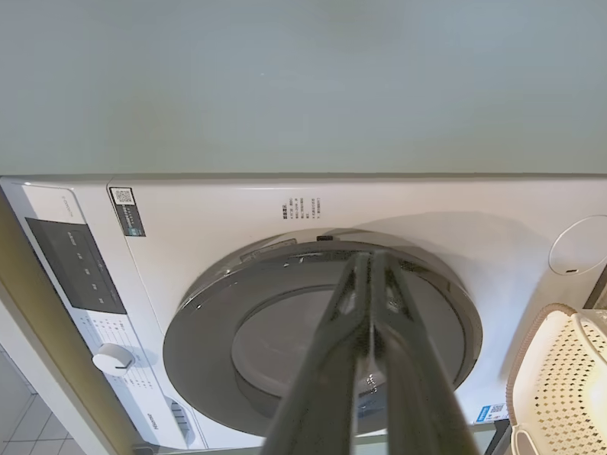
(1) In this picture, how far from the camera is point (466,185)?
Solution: The camera sees point (466,185) at a depth of 44.0cm.
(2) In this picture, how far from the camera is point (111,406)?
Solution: The camera sees point (111,406) at a depth of 72.7cm.
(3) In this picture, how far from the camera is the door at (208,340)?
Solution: The camera sees the door at (208,340) at a depth of 58.5cm.
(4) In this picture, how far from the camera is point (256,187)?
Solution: The camera sees point (256,187) at a depth of 44.9cm.
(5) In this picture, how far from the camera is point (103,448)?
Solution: The camera sees point (103,448) at a depth of 71.7cm.
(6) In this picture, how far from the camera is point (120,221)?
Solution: The camera sees point (120,221) at a depth of 47.7cm.
